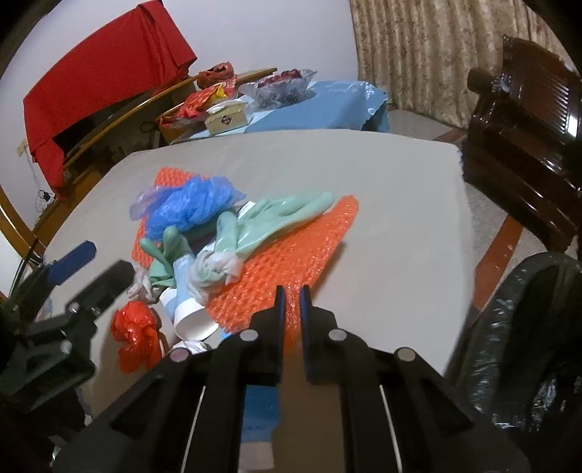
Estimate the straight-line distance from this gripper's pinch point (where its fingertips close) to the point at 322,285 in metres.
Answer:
0.074

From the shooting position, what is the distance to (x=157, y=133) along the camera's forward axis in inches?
46.78

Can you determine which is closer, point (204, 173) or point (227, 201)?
point (227, 201)

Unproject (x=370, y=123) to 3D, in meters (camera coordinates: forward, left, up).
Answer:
(0.768, -0.314, 0.462)

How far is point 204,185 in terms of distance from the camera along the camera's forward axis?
188mm

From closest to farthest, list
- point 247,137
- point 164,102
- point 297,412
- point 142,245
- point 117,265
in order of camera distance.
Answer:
point 117,265 → point 297,412 → point 142,245 → point 247,137 → point 164,102

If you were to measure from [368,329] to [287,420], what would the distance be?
0.318 ft

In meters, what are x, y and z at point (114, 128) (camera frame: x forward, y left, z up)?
(1.027, 1.221, 0.755)

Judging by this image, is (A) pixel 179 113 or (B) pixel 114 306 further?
(A) pixel 179 113

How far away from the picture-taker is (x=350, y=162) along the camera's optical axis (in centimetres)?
31.7

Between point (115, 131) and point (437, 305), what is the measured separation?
5.904 feet

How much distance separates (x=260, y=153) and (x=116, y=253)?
0.332m

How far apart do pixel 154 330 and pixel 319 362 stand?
18.8 centimetres

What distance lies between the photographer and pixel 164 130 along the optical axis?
1.034 m

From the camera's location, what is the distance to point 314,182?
0.986 ft

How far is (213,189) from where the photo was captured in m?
0.191

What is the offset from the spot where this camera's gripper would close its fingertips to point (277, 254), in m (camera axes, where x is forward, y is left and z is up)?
(0.035, 0.012, 0.024)

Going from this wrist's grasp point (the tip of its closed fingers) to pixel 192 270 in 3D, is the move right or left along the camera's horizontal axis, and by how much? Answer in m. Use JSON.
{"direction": "left", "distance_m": 0.070}

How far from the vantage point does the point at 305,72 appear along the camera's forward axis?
1.987ft

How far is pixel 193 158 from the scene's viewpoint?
475 millimetres

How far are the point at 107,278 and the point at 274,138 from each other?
0.414 meters

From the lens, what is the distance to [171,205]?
17.6cm

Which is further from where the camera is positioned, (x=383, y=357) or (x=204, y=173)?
(x=204, y=173)

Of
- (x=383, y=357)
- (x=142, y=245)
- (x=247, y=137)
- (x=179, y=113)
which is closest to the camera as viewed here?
(x=383, y=357)

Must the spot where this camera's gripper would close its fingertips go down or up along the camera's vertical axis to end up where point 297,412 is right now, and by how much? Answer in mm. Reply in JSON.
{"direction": "down", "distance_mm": 94}

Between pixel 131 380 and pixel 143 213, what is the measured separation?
0.600 feet

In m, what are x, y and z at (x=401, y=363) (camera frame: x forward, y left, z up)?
(0.061, -0.038, -0.043)
